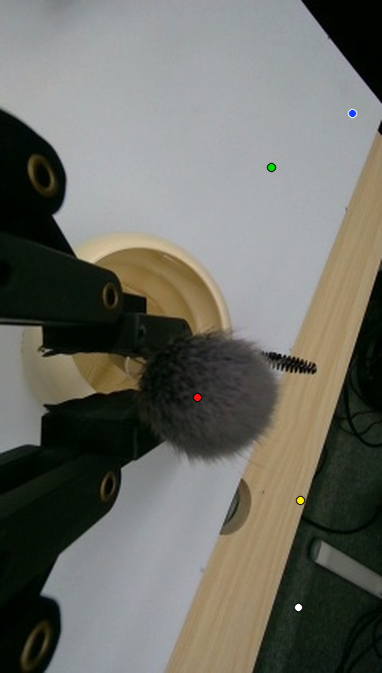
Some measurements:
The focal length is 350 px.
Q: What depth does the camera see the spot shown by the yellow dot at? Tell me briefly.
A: Maybe 335 mm.
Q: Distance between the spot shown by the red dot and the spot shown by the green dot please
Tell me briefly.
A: roughly 354 mm
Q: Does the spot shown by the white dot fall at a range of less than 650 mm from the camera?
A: Nope.
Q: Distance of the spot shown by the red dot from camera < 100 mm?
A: Yep.
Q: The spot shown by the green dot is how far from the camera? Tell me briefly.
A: Roughly 358 mm.
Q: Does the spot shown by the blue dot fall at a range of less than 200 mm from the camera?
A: Nope.
